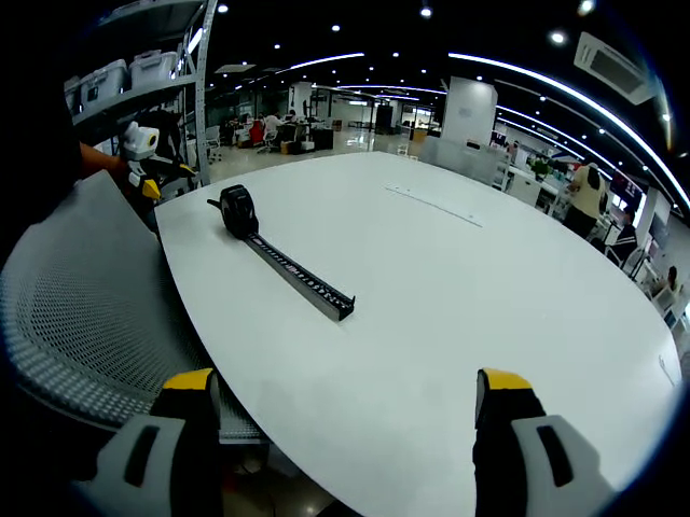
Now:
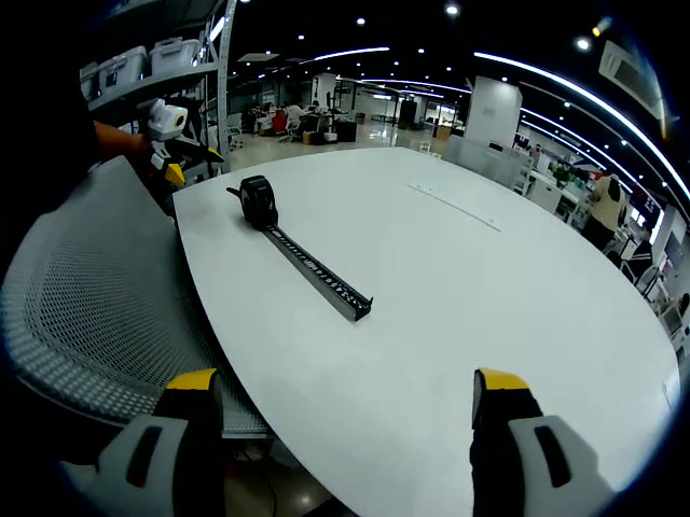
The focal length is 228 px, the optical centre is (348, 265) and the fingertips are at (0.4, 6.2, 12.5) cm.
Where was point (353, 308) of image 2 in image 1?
[336, 308]
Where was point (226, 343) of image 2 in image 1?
[214, 350]
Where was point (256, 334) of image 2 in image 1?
[242, 340]
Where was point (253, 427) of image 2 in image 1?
[248, 431]
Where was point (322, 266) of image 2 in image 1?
[304, 270]
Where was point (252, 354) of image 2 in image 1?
[241, 360]
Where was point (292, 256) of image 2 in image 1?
[274, 262]
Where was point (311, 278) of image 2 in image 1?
[293, 282]
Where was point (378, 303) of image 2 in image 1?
[362, 303]
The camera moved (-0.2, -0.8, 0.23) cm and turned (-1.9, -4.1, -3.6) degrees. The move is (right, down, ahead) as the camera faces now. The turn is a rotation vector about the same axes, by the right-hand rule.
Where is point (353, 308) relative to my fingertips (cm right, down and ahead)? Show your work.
Same point in image 1: (336, 308)
Lens distortion: small
Without the rotation = (336, 308) rotated by (1.9, 4.1, 3.6) degrees = (350, 300)
Disparity in y = 300 - 308 = -8 px, too small to triangulate
Depth by eye ≈ 24.4 cm
Right of the camera = (x - centre x) * depth / focal length = (353 - 348) * 24.4 / 228 = 0.5 cm
Down from the camera = (y - centre y) * depth / focal length = (308 - 265) * 24.4 / 228 = 4.6 cm
From the fingertips = (right, down, depth) - fingertips = (0.5, 4.6, 24.4) - (0.4, 6.2, 12.5) = (0.1, -1.6, 11.9) cm
Would closing now pinch that exact spot? no
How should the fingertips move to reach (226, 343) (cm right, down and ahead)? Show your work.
Same point in image 1: (214, 350)
Lens distortion: too large to triangulate
Depth by eye ≈ 20.9 cm
Right of the camera ≈ -12.9 cm
Down from the camera ≈ 8.3 cm
From the fingertips = (right, down, depth) - fingertips = (-12.9, 8.3, 20.9) - (0.4, 6.2, 12.5) = (-13.3, 2.1, 8.4) cm
Would closing now pinch that exact spot? no
